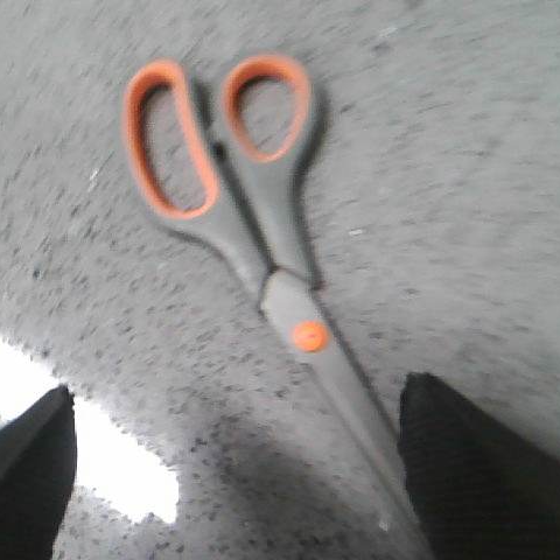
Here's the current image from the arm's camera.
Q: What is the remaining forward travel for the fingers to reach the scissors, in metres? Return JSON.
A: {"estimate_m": 0.090}
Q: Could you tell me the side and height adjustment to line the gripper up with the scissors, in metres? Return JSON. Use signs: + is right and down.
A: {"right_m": 0.002, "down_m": -0.018}
